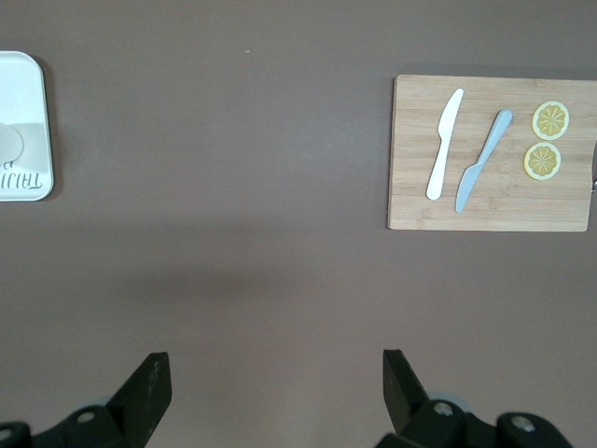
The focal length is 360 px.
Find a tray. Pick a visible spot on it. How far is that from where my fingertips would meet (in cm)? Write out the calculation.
Where the fingertips would meet: at (276, 357), depth ≈ 16.4 cm
Tray: at (23, 84), depth ≈ 54.2 cm
Forward = object depth − fingertip depth = 54.2 − 16.4 = 37.8 cm
Right of the fingertips ≈ -40.9 cm
Down from the fingertips ≈ -27.3 cm
Straight-line distance = √(forward² + right² + down²) = √(37.8² + (-40.9)² + (-27.3)²) = 62.0 cm
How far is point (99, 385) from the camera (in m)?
0.61
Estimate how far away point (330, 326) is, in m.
0.61
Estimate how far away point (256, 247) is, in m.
0.59
